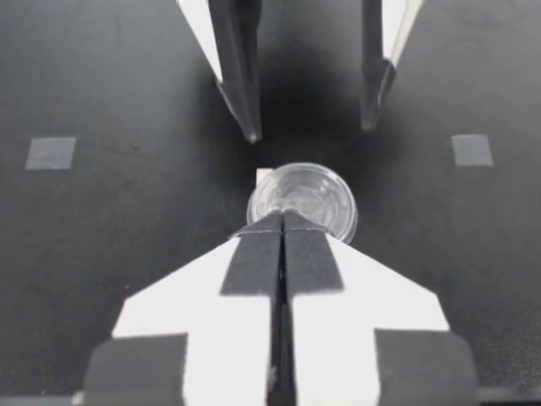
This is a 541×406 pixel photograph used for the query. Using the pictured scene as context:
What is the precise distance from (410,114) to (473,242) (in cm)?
7.6

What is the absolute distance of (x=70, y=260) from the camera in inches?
9.88

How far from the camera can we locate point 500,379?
22.6cm

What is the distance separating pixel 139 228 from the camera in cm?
25.8

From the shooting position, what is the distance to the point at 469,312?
0.786ft

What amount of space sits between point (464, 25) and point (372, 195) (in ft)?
0.41

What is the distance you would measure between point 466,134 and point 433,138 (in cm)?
1.7

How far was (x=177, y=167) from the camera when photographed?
0.27 metres

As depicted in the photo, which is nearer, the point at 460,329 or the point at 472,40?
the point at 460,329

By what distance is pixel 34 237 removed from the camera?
0.840ft

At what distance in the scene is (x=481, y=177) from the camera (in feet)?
0.88

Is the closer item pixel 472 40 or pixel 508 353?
pixel 508 353

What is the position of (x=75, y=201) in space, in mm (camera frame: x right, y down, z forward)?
(-104, 1, 265)

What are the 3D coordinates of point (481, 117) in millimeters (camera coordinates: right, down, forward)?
(103, -44, 285)

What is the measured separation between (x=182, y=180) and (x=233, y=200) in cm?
2.9

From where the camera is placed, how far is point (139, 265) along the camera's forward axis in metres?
0.25

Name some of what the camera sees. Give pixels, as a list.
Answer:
- cup (308, 194)

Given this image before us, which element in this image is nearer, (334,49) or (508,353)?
(508,353)
